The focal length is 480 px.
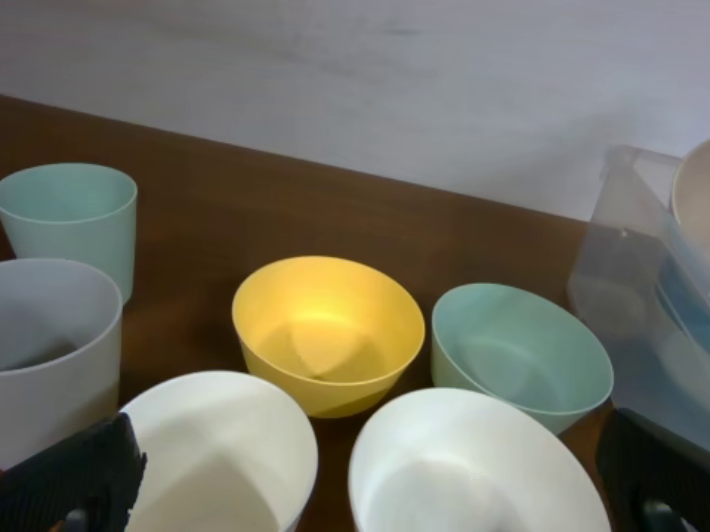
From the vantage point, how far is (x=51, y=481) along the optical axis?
0.072 meters

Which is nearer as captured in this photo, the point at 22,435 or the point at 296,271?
the point at 22,435

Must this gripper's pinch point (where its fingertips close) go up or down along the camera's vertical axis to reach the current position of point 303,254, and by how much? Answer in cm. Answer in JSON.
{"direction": "up", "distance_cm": 4.4}

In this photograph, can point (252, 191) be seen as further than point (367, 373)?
Yes

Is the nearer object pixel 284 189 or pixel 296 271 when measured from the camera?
pixel 296 271

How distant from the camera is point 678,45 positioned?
492 mm

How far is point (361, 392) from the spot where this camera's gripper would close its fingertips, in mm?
173

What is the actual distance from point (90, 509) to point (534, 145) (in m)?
0.579

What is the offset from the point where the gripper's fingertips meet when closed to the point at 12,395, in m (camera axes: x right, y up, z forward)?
(-0.136, -0.016, 0.095)

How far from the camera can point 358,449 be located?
0.737 ft

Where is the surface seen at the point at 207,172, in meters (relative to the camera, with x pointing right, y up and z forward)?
(-0.162, 0.104, 0.538)

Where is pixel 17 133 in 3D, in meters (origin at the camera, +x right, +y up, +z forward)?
(-0.371, 0.146, 0.539)

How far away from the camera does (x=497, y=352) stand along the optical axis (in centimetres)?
36.5

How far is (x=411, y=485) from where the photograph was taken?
25.7 centimetres

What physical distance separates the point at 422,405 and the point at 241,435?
0.098 meters

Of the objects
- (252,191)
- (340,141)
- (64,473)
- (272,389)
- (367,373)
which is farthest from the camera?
(340,141)

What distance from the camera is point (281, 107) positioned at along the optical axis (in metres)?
0.580

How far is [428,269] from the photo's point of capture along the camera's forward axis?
44.9 cm

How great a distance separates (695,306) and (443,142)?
0.386 meters

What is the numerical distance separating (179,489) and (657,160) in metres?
0.410

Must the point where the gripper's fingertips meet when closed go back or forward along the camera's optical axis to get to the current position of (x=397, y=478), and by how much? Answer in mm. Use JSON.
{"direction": "forward", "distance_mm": 161}

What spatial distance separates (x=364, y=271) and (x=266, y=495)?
0.169 m

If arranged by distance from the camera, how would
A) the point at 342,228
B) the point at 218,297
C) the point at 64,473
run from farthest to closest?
1. the point at 342,228
2. the point at 218,297
3. the point at 64,473

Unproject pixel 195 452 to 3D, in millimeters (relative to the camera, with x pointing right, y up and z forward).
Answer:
(-70, -83, 214)

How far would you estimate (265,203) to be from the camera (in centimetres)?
50.2

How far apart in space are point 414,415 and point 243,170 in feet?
1.276

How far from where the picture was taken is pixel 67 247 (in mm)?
279
